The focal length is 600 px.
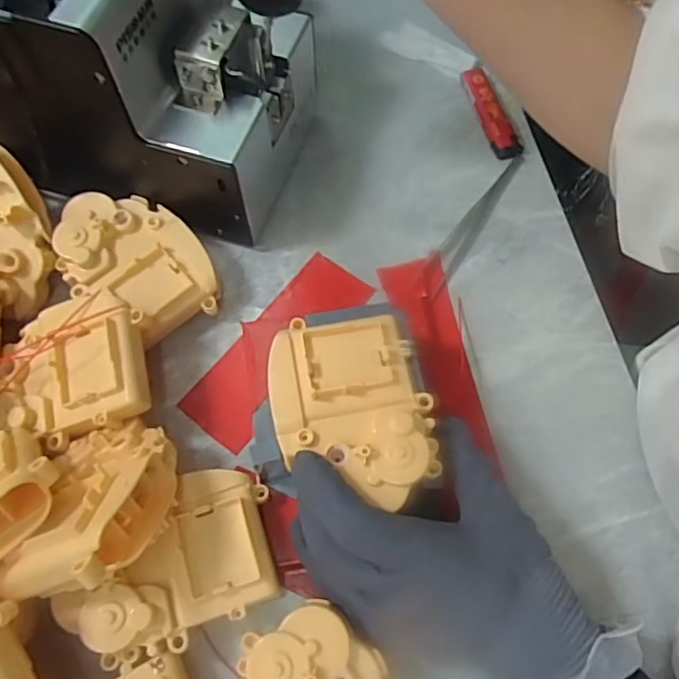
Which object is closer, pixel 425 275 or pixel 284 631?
pixel 284 631

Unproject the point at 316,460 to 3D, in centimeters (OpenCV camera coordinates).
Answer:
(-1.0, 5.4, 26.5)

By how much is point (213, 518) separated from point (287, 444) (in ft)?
0.176

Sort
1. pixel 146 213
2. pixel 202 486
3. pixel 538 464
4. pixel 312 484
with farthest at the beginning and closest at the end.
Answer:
pixel 146 213 → pixel 538 464 → pixel 202 486 → pixel 312 484

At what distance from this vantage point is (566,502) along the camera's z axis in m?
0.321

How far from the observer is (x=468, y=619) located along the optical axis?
251 millimetres

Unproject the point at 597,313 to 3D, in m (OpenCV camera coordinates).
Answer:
(0.158, -0.016, 0.368)

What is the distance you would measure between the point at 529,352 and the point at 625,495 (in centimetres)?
9.3

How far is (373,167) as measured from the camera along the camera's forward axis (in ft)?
1.370

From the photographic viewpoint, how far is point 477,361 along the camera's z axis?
0.352m

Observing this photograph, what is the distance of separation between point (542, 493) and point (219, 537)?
0.171m

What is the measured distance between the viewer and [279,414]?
0.287 meters

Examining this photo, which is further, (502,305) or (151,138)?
(502,305)

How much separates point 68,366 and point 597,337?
0.301 m

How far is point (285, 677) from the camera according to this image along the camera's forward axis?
0.834ft

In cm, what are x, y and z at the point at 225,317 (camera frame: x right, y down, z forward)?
(-7.0, -1.4, 36.9)

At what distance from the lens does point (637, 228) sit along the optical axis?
32.8cm

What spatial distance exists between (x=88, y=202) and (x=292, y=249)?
0.415ft

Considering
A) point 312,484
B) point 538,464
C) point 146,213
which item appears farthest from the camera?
point 146,213

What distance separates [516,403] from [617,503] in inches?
2.88

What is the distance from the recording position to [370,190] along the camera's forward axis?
409mm

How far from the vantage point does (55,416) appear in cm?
30.8

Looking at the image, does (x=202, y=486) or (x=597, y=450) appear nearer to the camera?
(x=202, y=486)
